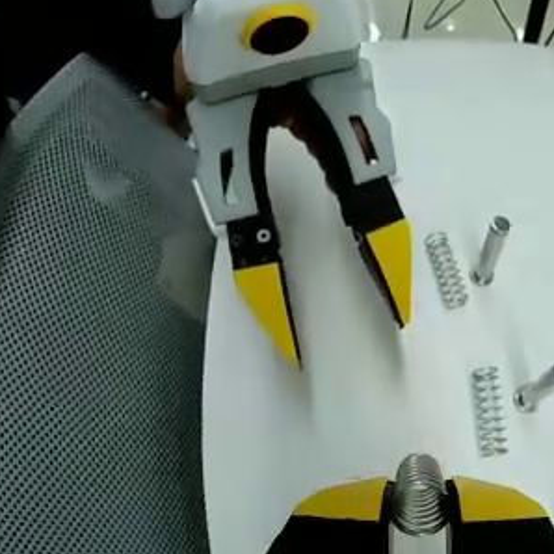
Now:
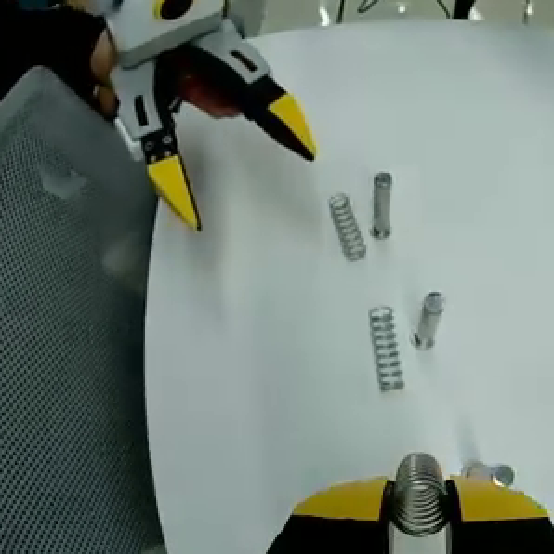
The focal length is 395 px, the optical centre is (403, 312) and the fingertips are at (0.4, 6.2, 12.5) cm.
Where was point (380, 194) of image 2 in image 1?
[493, 241]
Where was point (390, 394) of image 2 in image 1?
[491, 459]
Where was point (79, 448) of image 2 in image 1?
[121, 465]
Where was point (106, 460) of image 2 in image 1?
[153, 480]
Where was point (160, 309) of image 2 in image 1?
[224, 339]
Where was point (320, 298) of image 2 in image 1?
[415, 348]
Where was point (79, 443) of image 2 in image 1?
[122, 459]
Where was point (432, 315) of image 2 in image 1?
out of view
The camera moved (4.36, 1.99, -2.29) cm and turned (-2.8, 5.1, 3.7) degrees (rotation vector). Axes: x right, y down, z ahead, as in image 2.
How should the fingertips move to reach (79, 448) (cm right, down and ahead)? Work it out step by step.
Match in image 1: (121, 465)
Lens distortion: too large to triangulate
Depth by eye ≈ 18.7 cm
Right of the camera ≈ -22.0 cm
Down from the camera ≈ 9.2 cm
From the fingertips = (right, down, depth) − fingertips = (-22.0, 9.2, 18.7) − (0.4, 6.2, 12.5) = (-22.4, 3.0, 6.2) cm
Would the fingertips close on that exact spot? no
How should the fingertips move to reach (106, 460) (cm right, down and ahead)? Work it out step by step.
Match in image 1: (153, 480)
Lens distortion: too large to triangulate
Depth by eye ≈ 20.6 cm
Right of the camera ≈ -21.0 cm
Down from the camera ≈ 10.4 cm
From the fingertips = (right, down, depth) − fingertips = (-21.0, 10.4, 20.6) − (0.4, 6.2, 12.5) = (-21.4, 4.2, 8.1) cm
Would the fingertips close on that exact spot? no
